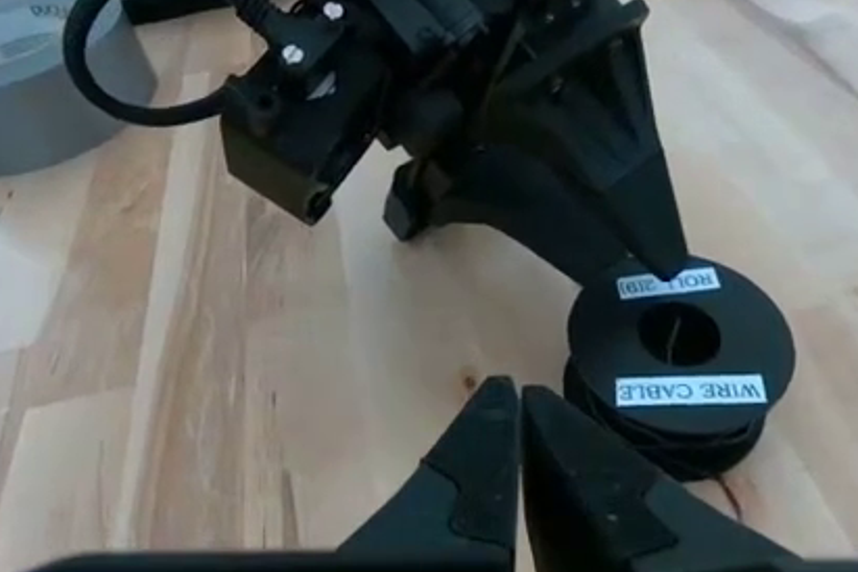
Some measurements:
### Quick check: is the end effector to the left of the small black reel?
Yes

### Does 5 centimeters of forward motion overshoot the small black reel, in terms of where the gripper's fingertips end up?
No

